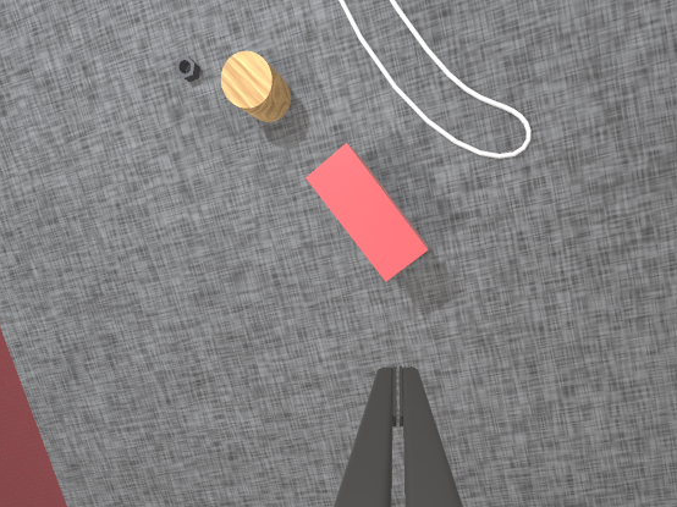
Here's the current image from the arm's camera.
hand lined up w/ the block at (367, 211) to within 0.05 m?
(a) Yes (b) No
(a)

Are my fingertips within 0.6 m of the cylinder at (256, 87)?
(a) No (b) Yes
(b)

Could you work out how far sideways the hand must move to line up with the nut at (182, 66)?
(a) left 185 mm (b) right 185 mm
(a)

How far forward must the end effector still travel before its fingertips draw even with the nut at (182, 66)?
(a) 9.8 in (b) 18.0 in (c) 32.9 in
(a)

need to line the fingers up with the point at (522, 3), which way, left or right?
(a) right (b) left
(a)

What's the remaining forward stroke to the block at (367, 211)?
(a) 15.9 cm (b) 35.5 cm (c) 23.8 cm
(a)

